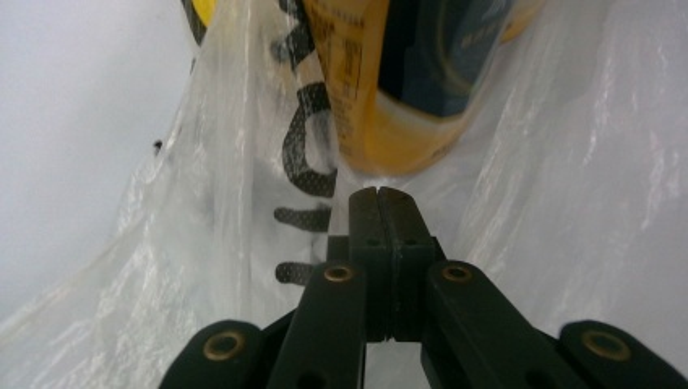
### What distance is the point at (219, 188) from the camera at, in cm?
11.8 centimetres

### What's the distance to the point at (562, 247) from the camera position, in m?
0.110 metres

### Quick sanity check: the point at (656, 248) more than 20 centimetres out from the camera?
no

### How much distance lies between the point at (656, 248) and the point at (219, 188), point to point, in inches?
6.1 inches

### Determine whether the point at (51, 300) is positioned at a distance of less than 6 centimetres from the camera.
no

